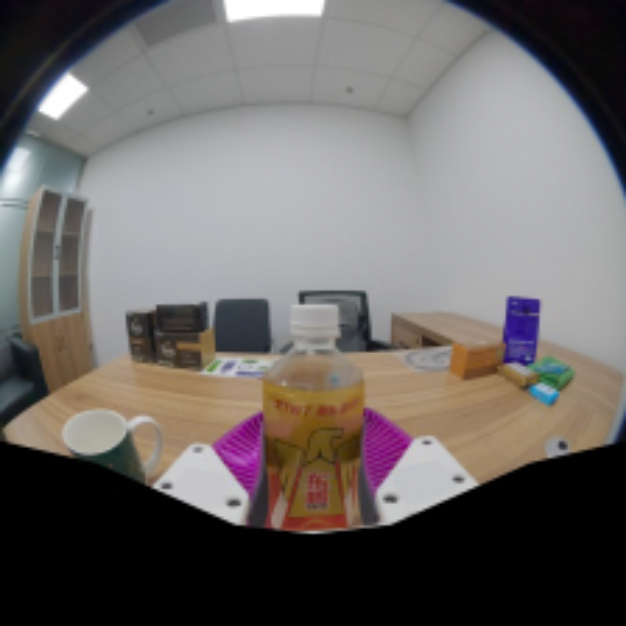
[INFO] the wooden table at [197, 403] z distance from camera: 15.5 inches
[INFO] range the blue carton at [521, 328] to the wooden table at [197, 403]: 31.3 inches
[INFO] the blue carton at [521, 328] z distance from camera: 18.8 inches
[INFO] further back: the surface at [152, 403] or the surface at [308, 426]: The surface at [152, 403]
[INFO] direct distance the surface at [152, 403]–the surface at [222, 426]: 6.6 inches
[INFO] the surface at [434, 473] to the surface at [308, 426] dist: 2.4 inches
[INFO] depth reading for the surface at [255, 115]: 60.6 inches
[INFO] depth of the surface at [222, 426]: 13.1 inches
